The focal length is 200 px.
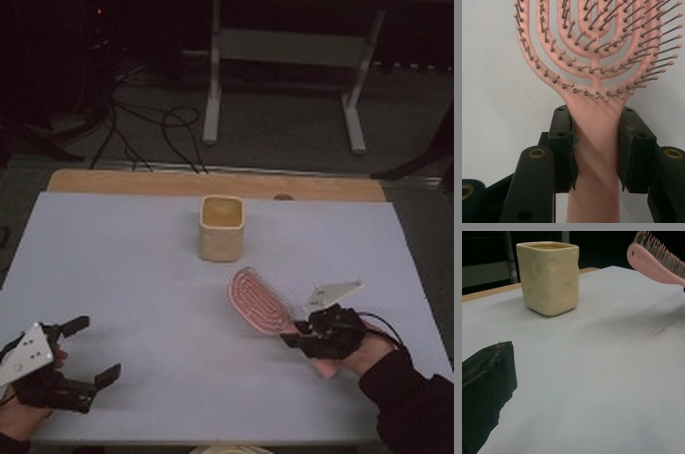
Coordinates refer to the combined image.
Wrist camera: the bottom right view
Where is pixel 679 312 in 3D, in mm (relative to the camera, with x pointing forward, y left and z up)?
(384, -215, 61)

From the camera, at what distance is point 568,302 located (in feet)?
1.193

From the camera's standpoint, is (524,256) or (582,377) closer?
(582,377)

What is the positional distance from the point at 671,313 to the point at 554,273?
0.774 feet

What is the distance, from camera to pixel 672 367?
9.57 inches

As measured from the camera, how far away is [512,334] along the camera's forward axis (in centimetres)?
31.2

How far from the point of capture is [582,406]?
19.8 centimetres

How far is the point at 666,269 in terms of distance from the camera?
0.814ft

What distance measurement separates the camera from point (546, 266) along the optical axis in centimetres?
30.7

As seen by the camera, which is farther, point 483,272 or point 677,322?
point 483,272

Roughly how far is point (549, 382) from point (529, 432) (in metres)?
0.061

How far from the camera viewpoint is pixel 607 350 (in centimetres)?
27.7

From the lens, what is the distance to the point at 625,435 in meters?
0.169

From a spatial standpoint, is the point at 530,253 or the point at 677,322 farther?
the point at 677,322

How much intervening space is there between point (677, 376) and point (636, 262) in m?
0.158

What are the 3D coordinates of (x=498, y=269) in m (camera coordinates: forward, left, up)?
(1.770, 0.621, 0.614)

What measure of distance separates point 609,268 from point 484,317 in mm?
465
